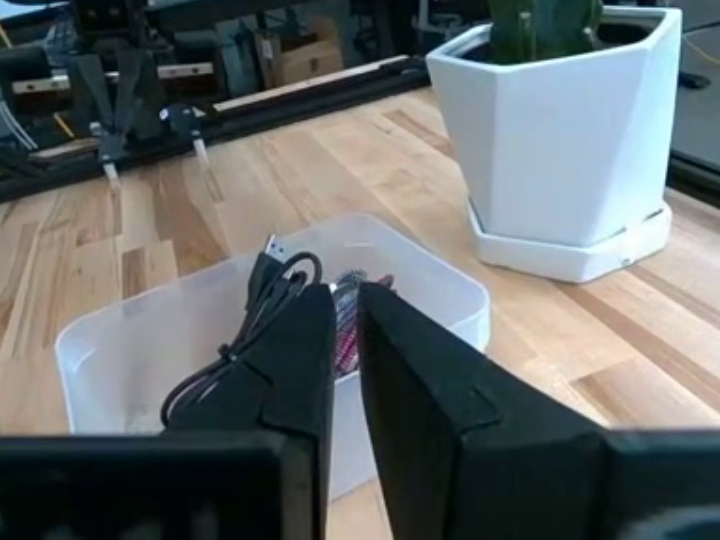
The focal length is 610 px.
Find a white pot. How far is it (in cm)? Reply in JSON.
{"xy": [557, 123], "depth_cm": 33.8}
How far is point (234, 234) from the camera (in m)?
0.533
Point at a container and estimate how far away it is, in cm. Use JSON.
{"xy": [143, 341], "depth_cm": 34.0}
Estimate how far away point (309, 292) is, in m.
0.099
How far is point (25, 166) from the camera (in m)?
0.734
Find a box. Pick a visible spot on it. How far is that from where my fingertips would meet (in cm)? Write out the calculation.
Where the fingertips would meet: pixel (350, 306), depth ~ 10.9 cm
Box: pixel (303, 57), depth ~ 347.6 cm
Ahead = object depth - fingertip depth = 347.6 - 10.9 = 336.7 cm
Right of the fingertips ~ 5.9 cm
Down from the fingertips ~ -84.2 cm
Straight-line distance = sqrt(ahead**2 + right**2 + down**2) = sqrt(336.7**2 + 5.9**2 + (-84.2)**2) = 347.1 cm
